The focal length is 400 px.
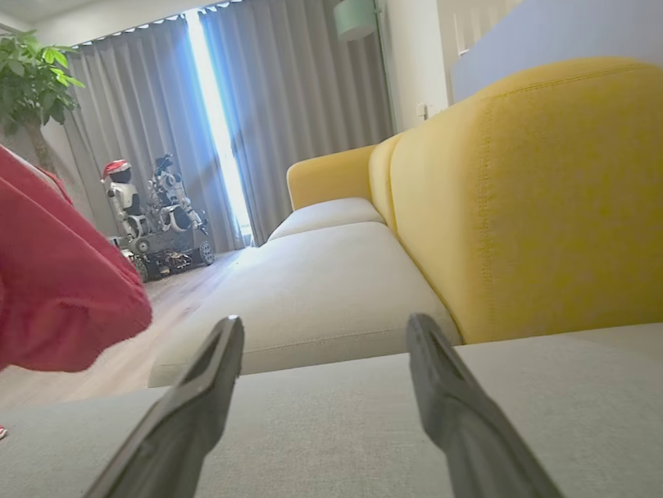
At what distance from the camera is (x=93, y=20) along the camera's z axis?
367.1 cm

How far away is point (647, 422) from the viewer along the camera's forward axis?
0.28 meters

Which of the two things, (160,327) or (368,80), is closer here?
(160,327)

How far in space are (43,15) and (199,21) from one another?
138.8 centimetres

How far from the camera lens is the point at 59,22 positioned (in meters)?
3.68

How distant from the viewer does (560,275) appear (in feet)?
1.87

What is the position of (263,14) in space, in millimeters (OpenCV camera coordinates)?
(-589, -2006, 3671)

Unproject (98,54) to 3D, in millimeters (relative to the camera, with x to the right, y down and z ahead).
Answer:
(-2113, -1759, 3759)

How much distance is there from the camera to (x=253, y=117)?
3.80m

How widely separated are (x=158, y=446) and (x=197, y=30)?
4277 millimetres

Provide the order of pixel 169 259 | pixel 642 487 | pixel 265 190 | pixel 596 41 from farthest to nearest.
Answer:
pixel 265 190 > pixel 169 259 > pixel 596 41 > pixel 642 487

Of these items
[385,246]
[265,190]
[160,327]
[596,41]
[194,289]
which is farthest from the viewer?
[265,190]

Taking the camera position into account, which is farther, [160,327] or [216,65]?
[216,65]

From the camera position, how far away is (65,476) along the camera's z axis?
0.34 m

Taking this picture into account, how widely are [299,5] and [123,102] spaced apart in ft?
5.92

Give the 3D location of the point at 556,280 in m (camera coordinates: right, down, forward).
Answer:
(0.316, 0.046, 0.571)

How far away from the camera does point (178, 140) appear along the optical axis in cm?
384.2

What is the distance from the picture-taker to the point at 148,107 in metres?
3.81

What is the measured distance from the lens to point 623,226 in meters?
0.55

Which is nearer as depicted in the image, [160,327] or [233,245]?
[160,327]

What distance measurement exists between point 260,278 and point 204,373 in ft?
3.13

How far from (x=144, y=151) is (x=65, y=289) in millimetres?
4063

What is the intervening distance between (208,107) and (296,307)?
3.51 meters
